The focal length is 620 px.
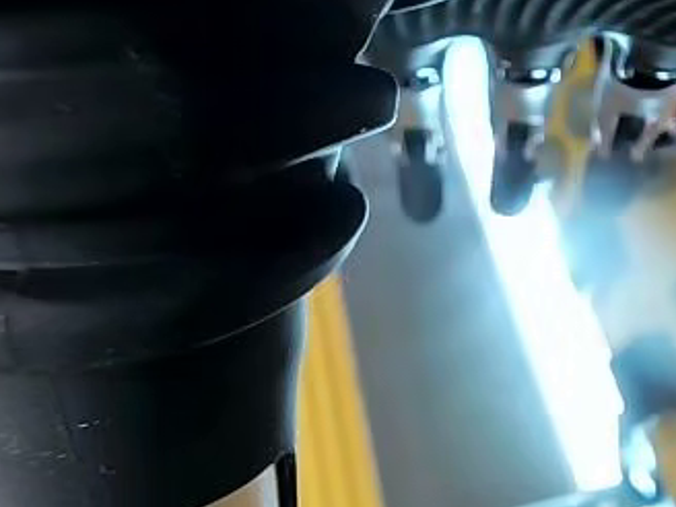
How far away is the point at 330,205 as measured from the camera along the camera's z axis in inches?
2.90

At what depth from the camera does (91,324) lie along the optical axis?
0.213 ft

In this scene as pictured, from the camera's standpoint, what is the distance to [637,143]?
0.148m

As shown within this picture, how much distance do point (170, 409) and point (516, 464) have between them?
833mm

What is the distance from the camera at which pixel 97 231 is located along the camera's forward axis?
0.204ft

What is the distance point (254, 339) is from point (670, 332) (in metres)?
0.750

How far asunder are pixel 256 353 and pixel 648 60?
9.9cm

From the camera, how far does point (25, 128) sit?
56 mm

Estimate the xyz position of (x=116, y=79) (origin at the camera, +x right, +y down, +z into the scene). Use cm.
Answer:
(-1.8, -1.4, 5.6)

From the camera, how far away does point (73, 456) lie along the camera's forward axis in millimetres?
75

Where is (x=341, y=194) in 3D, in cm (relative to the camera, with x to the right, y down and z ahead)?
(0.1, -0.7, 7.6)

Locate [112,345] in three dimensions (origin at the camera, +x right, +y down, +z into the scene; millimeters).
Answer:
(-22, 9, 66)

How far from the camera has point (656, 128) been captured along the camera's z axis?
143 millimetres

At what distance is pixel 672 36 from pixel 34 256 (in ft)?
0.357

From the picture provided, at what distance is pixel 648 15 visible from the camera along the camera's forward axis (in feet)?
0.341

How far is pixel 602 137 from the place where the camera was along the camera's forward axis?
0.500ft

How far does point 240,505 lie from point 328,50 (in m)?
0.060
